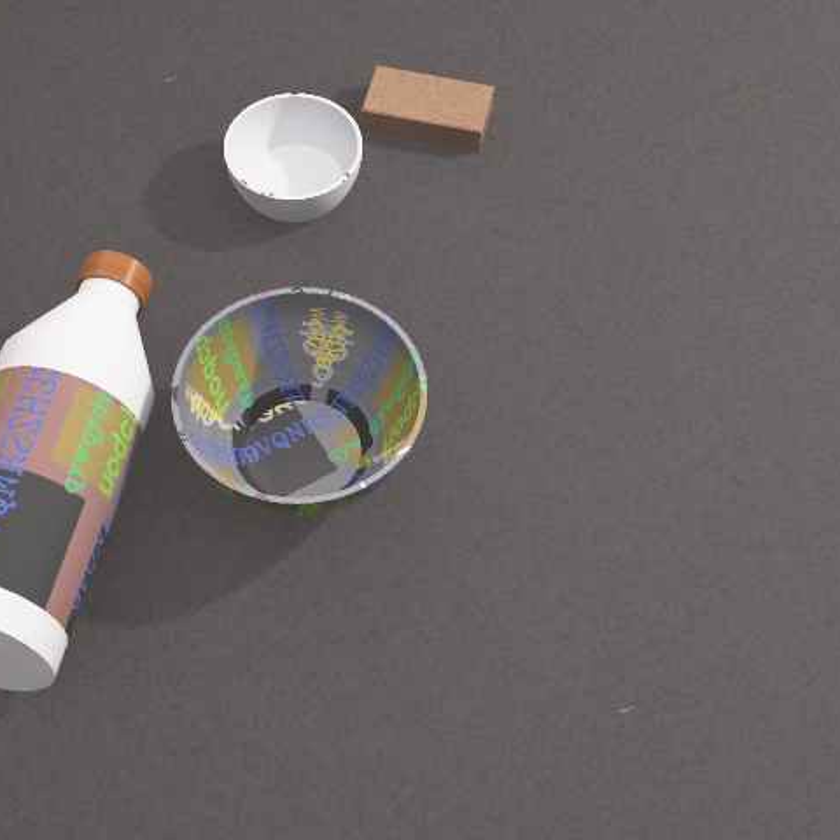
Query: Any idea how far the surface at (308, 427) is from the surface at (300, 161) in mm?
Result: 145
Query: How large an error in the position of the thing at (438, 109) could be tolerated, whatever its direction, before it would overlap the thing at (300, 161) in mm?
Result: 14
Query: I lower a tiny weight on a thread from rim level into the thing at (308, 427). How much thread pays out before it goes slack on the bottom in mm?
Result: 46
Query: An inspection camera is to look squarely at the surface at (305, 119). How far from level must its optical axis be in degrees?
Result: 16
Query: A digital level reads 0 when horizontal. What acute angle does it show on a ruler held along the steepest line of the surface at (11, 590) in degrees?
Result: 29
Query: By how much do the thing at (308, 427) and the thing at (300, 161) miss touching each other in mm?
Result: 66
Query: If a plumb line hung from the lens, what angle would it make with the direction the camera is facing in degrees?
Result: 32
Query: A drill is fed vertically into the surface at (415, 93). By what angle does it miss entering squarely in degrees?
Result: 0
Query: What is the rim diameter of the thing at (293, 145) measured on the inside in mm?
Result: 59
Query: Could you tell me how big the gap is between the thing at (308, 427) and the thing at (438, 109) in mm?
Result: 131
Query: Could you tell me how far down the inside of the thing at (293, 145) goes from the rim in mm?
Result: 25
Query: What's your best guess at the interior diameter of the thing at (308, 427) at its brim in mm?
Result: 96
